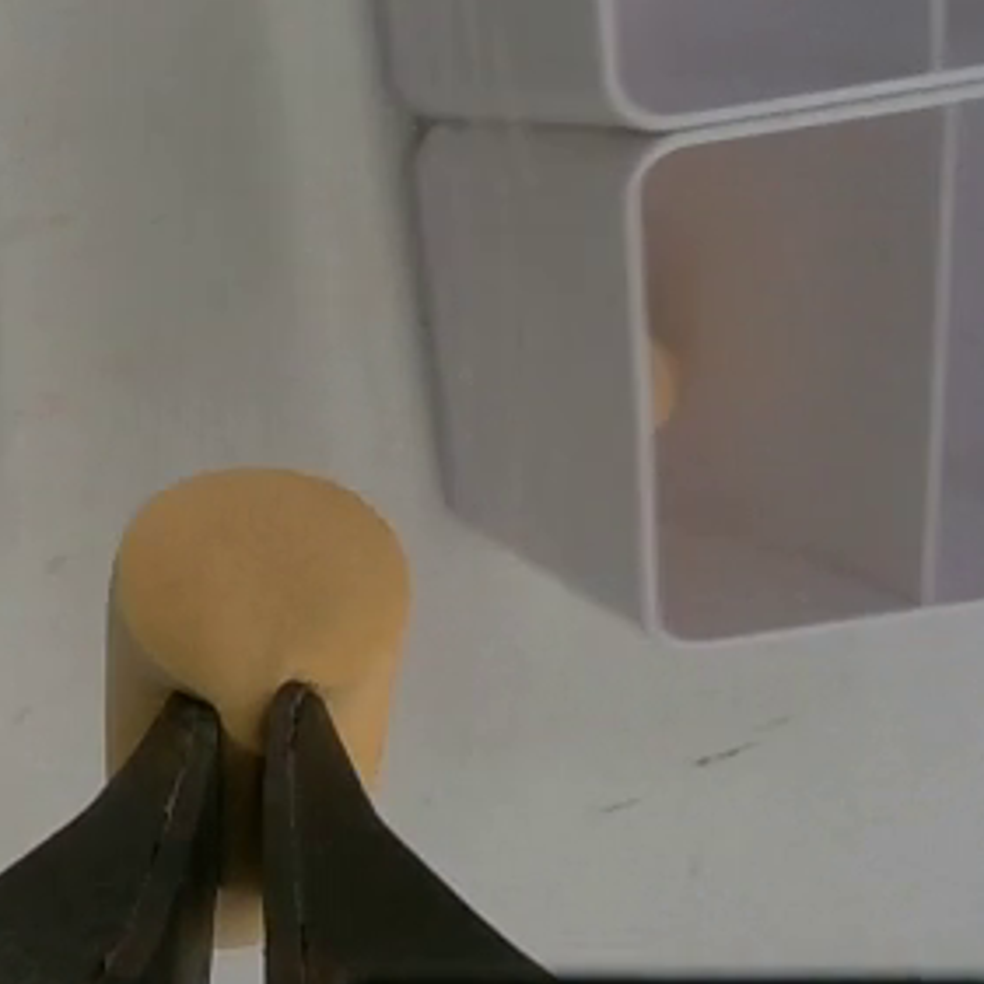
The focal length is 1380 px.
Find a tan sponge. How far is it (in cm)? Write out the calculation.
Position in the image: (253, 600)
Opposite edges: (238, 944), (268, 472)
Size in the image = √((268 − 238)² + (944 − 472)²) = 473 px
Real size ≈ 5.1 cm
Depth = focal length × real size ÷ size in the image = 1380 × 5.1 ÷ 473 = 14.9 cm
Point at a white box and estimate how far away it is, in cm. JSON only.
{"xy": [534, 337], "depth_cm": 25.6}
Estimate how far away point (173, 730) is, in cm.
12.7
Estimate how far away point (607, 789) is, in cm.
36.0
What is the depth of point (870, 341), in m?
0.245
